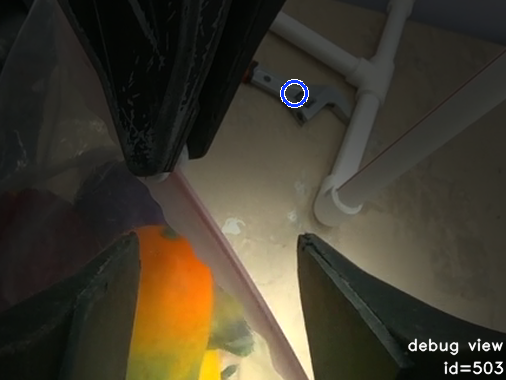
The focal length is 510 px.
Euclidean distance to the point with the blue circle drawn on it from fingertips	0.436 m.
